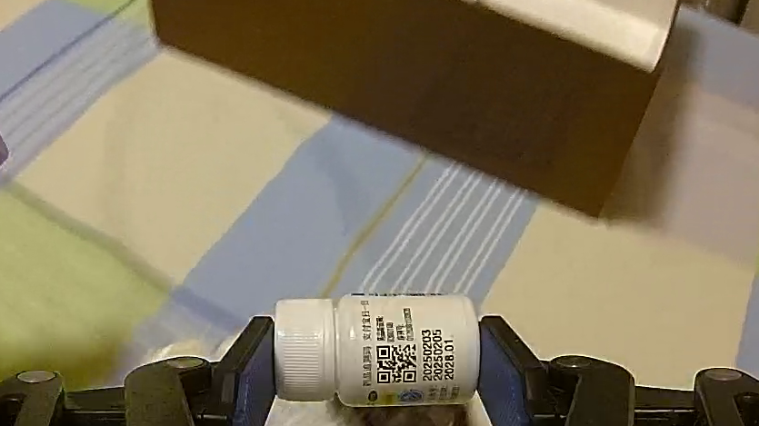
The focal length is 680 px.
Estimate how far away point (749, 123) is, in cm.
46.7
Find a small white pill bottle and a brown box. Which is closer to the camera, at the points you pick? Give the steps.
Small white pill bottle: at (362, 351), depth ~ 13.2 cm
Brown box: at (468, 2), depth ~ 33.7 cm
Comparison: 13.2 < 33.7
Answer: small white pill bottle
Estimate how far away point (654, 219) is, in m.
0.40
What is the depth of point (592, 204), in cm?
38.8
